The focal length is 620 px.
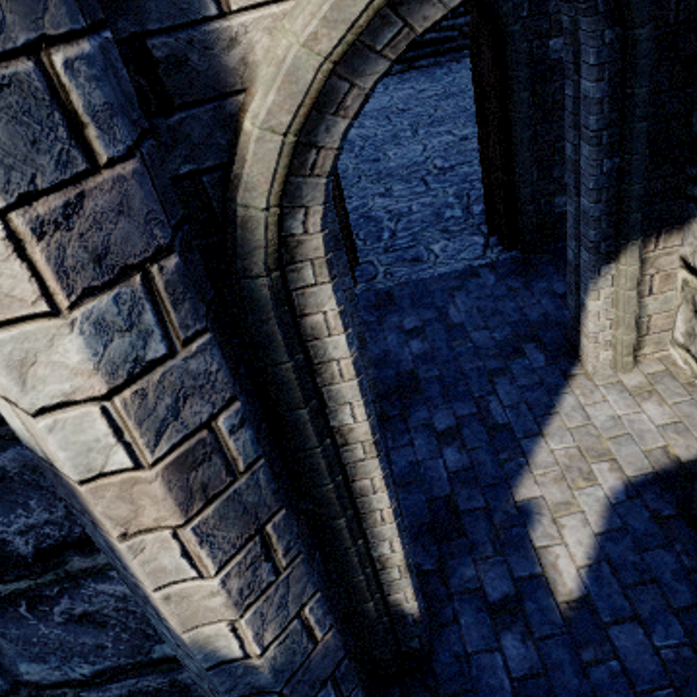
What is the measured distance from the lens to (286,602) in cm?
225

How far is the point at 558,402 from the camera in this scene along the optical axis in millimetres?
4680

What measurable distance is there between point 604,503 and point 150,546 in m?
2.99

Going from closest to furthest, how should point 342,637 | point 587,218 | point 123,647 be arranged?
point 342,637
point 123,647
point 587,218

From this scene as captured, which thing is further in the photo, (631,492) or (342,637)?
(631,492)

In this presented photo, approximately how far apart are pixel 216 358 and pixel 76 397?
0.38 m

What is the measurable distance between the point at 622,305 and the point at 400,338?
6.78 ft

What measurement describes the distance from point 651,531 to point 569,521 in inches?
18.3

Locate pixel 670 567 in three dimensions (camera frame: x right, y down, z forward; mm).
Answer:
(1820, 1240, 3386)

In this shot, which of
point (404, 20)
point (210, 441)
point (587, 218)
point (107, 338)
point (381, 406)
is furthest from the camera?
point (381, 406)

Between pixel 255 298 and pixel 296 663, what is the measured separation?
4.77 feet

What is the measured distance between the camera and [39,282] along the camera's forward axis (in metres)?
1.37

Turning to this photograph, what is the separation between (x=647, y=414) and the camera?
14.3ft

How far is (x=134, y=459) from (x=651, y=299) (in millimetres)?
4102

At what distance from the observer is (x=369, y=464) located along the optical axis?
2.48m

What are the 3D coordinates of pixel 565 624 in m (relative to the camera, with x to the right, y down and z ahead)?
(1.18, 1.49, 3.26)

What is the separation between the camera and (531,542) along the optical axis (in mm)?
3729

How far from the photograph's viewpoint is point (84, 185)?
4.56 feet

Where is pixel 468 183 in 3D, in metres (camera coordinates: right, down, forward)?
(1.69, -2.28, 8.66)

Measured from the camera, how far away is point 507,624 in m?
3.34

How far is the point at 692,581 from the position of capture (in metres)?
3.29

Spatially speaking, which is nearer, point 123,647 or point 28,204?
point 28,204

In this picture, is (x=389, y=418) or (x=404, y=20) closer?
(x=404, y=20)
